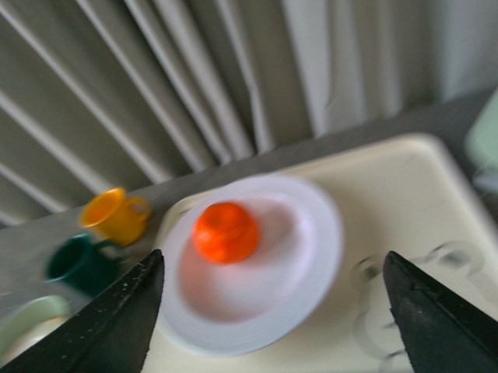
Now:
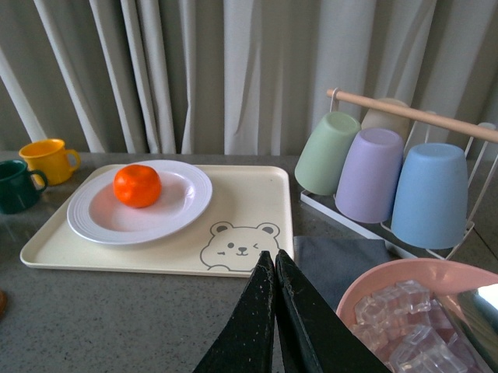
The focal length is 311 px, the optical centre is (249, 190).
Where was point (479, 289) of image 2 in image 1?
out of view
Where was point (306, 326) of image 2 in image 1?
on the gripper
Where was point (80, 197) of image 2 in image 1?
hidden
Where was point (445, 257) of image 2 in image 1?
out of view
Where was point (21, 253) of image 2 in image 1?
out of view
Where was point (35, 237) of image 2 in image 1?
hidden
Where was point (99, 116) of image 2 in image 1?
[150, 141]
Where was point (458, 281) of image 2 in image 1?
out of view
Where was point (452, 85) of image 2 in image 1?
out of view
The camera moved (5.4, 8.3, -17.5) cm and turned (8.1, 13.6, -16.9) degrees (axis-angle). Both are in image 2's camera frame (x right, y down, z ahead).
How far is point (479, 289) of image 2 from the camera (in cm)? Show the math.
Match in image 1: out of view, so can't triangulate
Estimated depth ~ 28.1 cm
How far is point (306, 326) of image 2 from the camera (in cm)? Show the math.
Match in image 1: it moves with the camera, so can't triangulate
Estimated depth ~ 6.7 cm
